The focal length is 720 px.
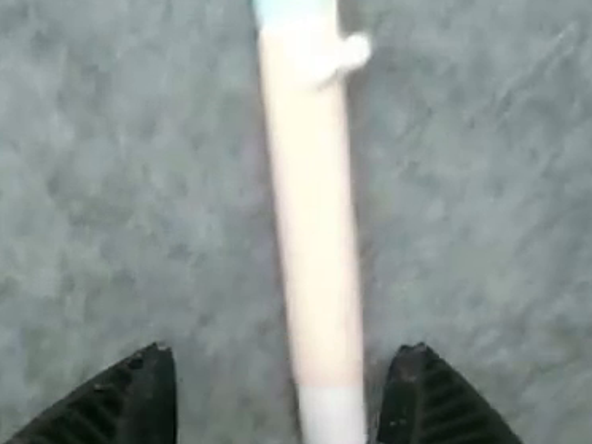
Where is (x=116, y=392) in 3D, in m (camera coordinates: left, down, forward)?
(0.027, 0.026, 0.107)

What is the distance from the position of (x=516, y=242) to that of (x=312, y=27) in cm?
4.9

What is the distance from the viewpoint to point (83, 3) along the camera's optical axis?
0.107 m

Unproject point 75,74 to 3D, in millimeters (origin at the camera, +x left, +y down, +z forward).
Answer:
(33, -22, 108)

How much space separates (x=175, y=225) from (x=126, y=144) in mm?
15

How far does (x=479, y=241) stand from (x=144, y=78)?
0.060 metres

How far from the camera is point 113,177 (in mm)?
112

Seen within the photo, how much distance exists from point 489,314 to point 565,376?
0.061ft

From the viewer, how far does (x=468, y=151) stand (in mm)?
120

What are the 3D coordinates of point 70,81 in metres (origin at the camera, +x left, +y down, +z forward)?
(0.034, -0.021, 0.108)

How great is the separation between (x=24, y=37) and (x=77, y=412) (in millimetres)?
56

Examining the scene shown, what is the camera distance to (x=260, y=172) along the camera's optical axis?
115mm

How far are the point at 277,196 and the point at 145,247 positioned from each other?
0.074 ft

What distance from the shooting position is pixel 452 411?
0.354ft

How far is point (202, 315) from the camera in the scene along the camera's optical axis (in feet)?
0.387

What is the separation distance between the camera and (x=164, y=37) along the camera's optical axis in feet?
0.359

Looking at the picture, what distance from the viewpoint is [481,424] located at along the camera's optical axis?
0.105 meters

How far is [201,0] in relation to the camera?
0.110 meters
